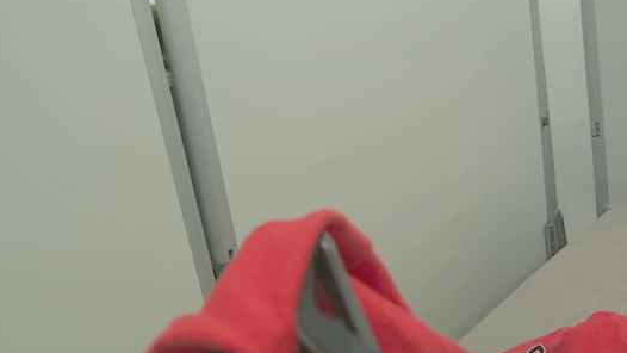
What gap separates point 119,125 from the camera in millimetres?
665

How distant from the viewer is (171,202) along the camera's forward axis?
70.3cm

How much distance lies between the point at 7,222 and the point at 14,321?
10.5cm

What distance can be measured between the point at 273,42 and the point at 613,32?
0.792 meters

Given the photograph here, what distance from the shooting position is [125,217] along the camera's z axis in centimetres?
67.4

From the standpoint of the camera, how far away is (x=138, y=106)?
67.9 cm

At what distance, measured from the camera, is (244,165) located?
73.4cm

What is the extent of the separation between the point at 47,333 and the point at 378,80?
0.594 m

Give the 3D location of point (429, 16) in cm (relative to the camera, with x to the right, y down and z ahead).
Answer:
(20.1, -27.5, 101.5)

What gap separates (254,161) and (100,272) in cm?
23.0

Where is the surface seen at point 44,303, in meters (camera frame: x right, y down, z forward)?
(-0.291, 0.138, 0.617)

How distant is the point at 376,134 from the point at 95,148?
44.3 cm

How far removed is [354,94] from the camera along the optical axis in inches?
34.82

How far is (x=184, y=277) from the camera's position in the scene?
70.7cm

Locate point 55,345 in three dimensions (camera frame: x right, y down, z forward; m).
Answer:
(-0.284, 0.186, 0.627)

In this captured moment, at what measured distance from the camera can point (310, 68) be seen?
0.814 meters

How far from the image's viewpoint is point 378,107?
36.59 inches
